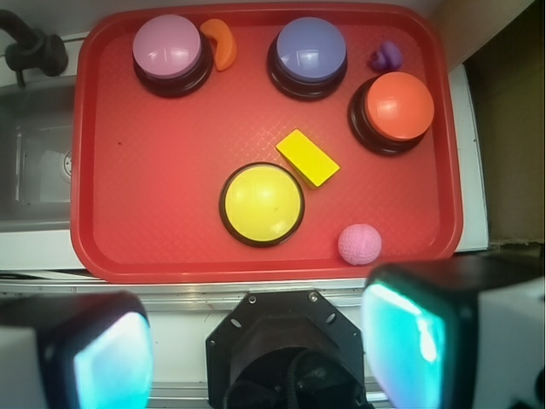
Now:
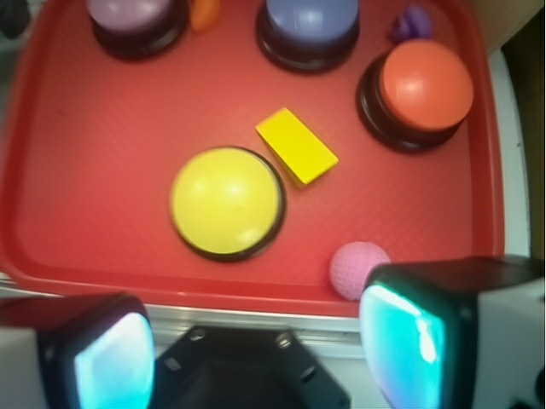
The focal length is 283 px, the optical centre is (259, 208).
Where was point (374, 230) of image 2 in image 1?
[367, 215]
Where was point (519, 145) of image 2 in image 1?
[475, 140]
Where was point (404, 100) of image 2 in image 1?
[383, 119]
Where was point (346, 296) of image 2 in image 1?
[351, 263]
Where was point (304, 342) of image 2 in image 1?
[326, 298]
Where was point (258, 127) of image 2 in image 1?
[278, 146]
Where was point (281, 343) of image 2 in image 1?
[312, 298]
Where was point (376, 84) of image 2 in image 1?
[362, 107]
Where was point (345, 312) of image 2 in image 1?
[351, 274]
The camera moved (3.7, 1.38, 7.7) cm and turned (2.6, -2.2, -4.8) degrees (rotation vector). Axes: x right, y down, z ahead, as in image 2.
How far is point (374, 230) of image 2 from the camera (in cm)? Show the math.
Match in image 1: (367, 215)
Lens distortion: small
With the camera's turn undone = (367, 215) rotated by (-2.6, 2.2, 4.8) degrees = (378, 238)
Shift in y = 238 − 230 = 8 px, too small to triangulate
Estimated depth ≈ 21.7 cm
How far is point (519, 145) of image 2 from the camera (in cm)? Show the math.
Match in image 1: (475, 140)
Lens distortion: too large to triangulate
Estimated depth ≈ 23.2 cm
